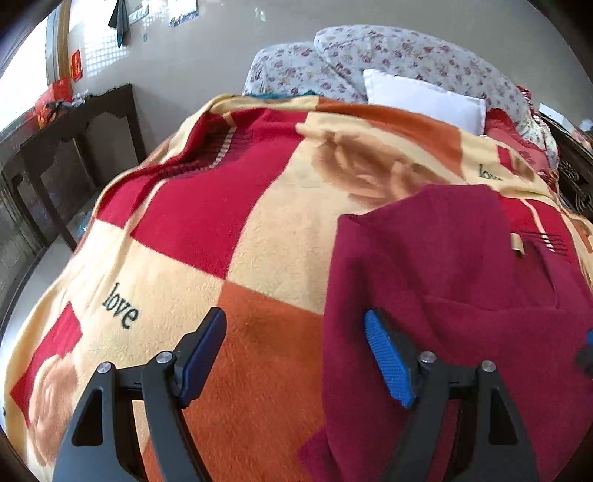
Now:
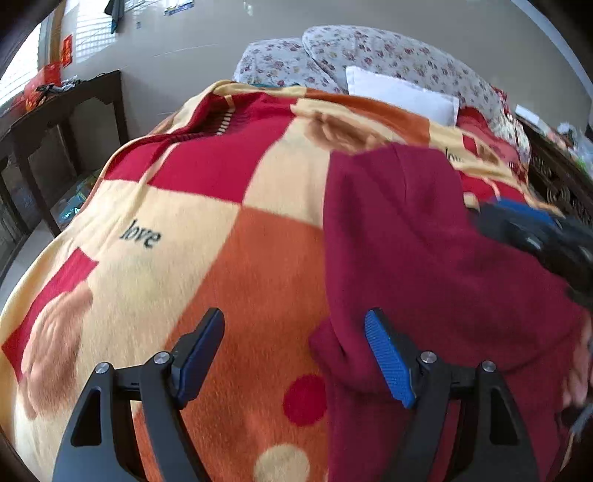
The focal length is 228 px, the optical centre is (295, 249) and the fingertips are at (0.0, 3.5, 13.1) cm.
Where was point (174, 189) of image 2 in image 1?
[155, 248]
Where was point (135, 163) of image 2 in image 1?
[123, 203]
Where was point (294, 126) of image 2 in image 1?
[299, 153]
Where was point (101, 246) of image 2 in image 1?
[88, 307]
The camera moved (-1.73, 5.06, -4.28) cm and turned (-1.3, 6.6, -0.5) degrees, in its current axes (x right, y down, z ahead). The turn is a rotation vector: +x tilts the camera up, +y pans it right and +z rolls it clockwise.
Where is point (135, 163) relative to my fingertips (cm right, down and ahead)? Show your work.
Match in image 1: (123, 203)
Lens distortion: large, but it has little effect on this depth
With the camera's turn undone = (123, 203) rotated by (1.3, -6.6, 0.5) degrees = (77, 191)
Parallax in x = 77 - 135 = -58 px
Pixels from centre = 77 - 295 = -218 px
Depth = (focal length × move right - pixels from centre × move ahead) / parallax = (228 × (-1.73) - (-218) × (-4.28)) / (-58) = (-394.44 - 933.04) / (-58) = -1327.48 / (-58) = 22.9 cm
Right of the camera ≈ -20.9 cm
Down from the camera ≈ -11.3 cm
From the fingertips = (right, down, depth) - fingertips = (-20.9, -11.3, 22.9) - (0.0, 3.5, 13.1) = (-20.9, -14.8, 9.8) cm
Would closing now pinch that exact spot? no
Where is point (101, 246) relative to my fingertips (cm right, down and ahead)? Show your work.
Match in image 1: (88, 307)
Lens distortion: too large to triangulate
Depth ≈ 15.3 cm
Right of the camera ≈ -17.7 cm
Down from the camera ≈ -0.3 cm
From the fingertips = (right, down, depth) - fingertips = (-17.7, -0.3, 15.3) - (0.0, 3.5, 13.1) = (-17.7, -3.8, 2.2) cm
Would closing now pinch that exact spot? no
